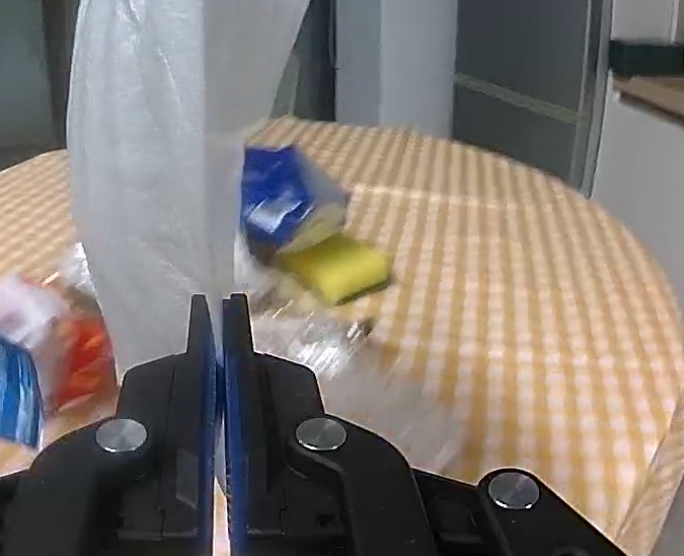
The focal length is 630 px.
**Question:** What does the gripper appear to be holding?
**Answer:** A translucent white plastic bag or sheet.

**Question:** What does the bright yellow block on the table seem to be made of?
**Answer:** Sponge foam.

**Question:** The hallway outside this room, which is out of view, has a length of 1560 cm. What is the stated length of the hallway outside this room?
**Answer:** 1560 cm.

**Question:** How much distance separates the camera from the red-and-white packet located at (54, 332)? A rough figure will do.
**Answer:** About 31 cm.

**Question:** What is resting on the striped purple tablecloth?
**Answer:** The tablecloth is checked, in yellow-orange and white; packets and a sponge rest on it.

